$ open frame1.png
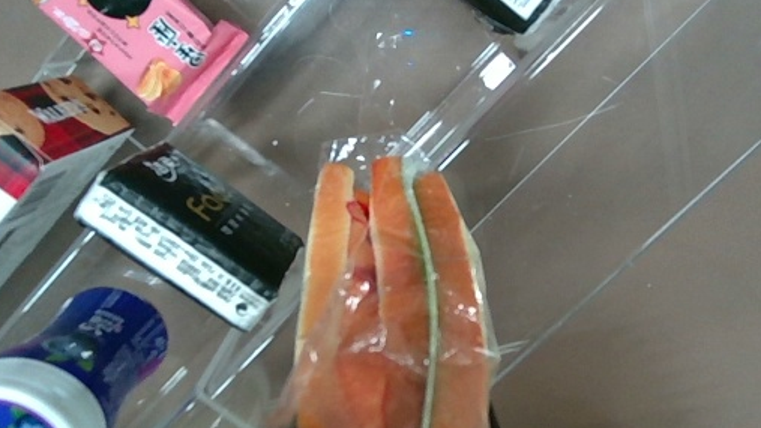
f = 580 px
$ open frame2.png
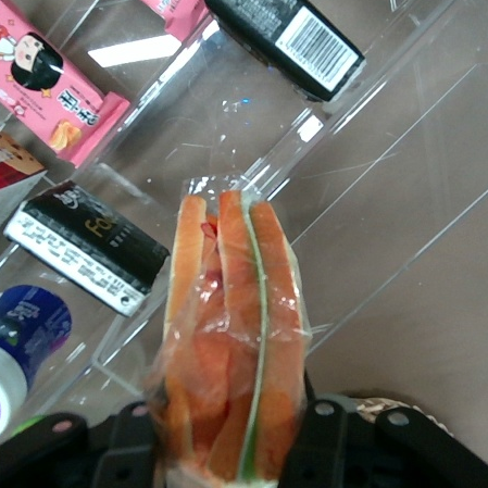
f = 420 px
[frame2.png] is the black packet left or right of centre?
left

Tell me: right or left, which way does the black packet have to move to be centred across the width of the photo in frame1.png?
right

